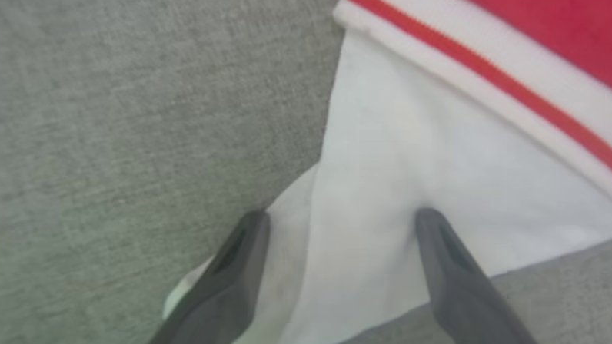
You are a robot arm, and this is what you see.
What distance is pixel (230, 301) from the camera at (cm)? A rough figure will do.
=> roughly 8 centimetres
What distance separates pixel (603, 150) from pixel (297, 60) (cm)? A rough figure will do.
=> roughly 9 centimetres
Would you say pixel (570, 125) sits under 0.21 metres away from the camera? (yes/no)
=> yes
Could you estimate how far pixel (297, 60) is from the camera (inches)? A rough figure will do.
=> roughly 4 inches
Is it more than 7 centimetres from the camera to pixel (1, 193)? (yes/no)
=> yes
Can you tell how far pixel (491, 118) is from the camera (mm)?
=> roughly 95 millimetres
